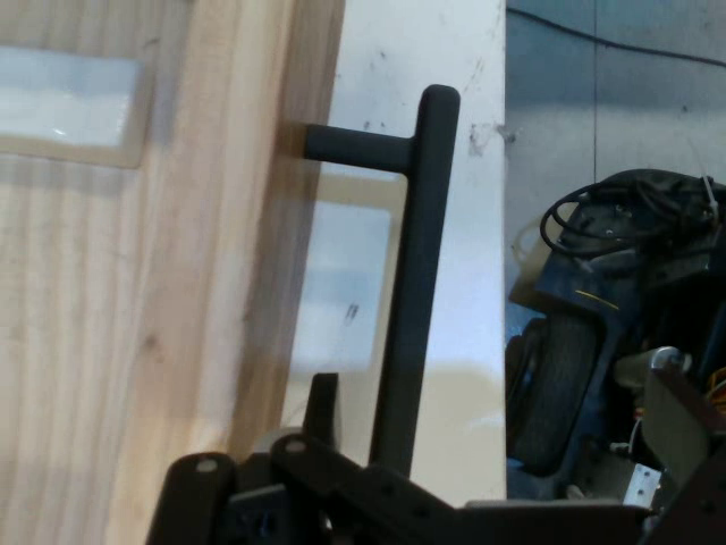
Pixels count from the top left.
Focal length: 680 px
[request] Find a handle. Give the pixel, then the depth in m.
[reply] <415, 285>, 0.253 meters
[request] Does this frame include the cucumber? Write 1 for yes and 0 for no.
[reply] 0
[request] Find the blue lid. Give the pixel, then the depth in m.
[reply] I don't see any blue lid in this image.
